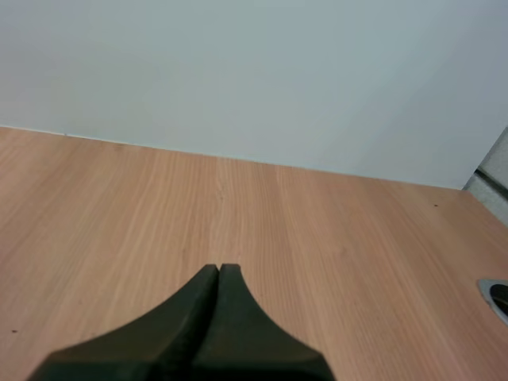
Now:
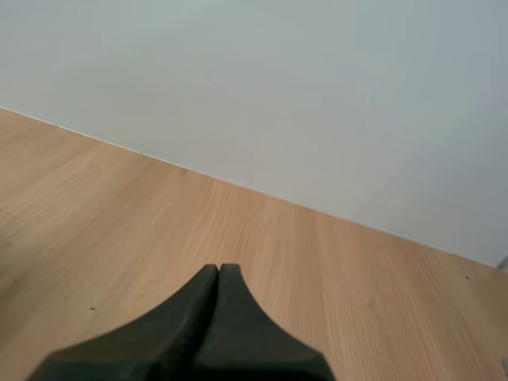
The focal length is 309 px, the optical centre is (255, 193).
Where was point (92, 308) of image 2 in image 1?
[14, 331]
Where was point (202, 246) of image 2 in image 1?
[149, 227]
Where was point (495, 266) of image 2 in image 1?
[461, 188]
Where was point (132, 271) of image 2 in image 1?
[65, 274]
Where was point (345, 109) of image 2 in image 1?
[285, 45]
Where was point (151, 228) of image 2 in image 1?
[84, 220]
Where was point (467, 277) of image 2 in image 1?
[435, 205]
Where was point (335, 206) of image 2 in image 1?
[293, 156]
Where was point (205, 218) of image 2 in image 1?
[149, 195]
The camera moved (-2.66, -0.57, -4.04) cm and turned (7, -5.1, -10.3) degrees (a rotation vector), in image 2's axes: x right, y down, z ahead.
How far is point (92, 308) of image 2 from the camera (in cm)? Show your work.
In image 1: (14, 331)
Lens distortion: small
Without the rotation = (14, 331) rotated by (-7, 5.1, 10.3) degrees = (21, 324)
Shift in x = 21 - 92 = -71 px
Pixels from centre = 21 - 255 = -234 px
Depth = (focal length * move right - pixels from centre * move ahead) / shift = (309 * (-2.66) - (-234) * (-4.04)) / (-71) = (-821.94 - 945.36) / (-71) = -1767.3 / (-71) = 24.9 cm
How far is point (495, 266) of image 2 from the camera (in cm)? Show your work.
In image 1: (461, 188)
Lens distortion: small
Without the rotation = (461, 188) rotated by (-7, 5.1, 10.3) degrees = (500, 269)
Shift in x = 500 - 495 = 5 px, too small to triangulate
Estimated depth ~ 51.0 cm
